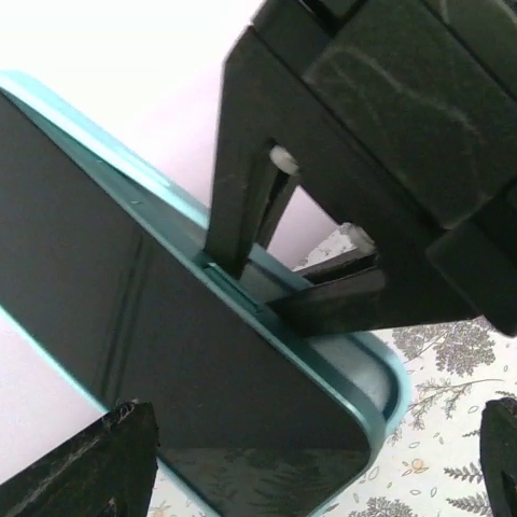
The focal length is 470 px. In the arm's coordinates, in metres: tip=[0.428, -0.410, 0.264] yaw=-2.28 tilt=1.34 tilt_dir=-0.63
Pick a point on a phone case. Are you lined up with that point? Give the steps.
Phone case: at (335, 358)
Going straight down, the gripper lands at: (344, 472)
Error right in the image: about 0.004 m
Error up in the image: about 0.020 m
Image right, in the arm's axes = (cos(yaw), sin(yaw)) = (cos(-2.28), sin(-2.28)) = (-0.651, -0.759)
Image up, in the arm's axes = (-sin(yaw), cos(yaw)) = (0.759, -0.651)
Move = error right * image right + error up * image up = 0.004 * (-0.651, -0.759) + 0.020 * (0.759, -0.651) = (0.013, -0.016) m
Goal = tip + move = (0.428, -0.410) + (0.013, -0.016) = (0.441, -0.426) m
Length of the move = sqrt(0.013^2 + (-0.016)^2) = 0.021 m
Lined up (within 0.02 m)? 0.021 >= 0.02, so no
